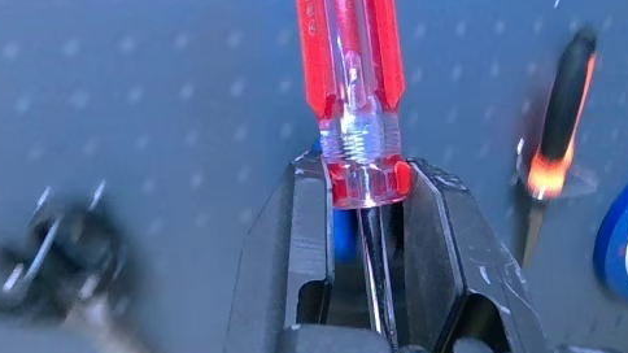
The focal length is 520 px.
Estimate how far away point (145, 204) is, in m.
0.26
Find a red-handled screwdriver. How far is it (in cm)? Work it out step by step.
Pixel: (353, 69)
Opposite edges: (308, 96), (403, 85)
Apparent size = √((403 − 308)² + (96 − 85)²) = 96 px
Actual size ≈ 2.3 cm
Depth = focal length × actual size / apparent size = 520 × 2.3 / 96 = 12.5 cm
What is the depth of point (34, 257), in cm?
25.5
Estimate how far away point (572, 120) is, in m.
0.28
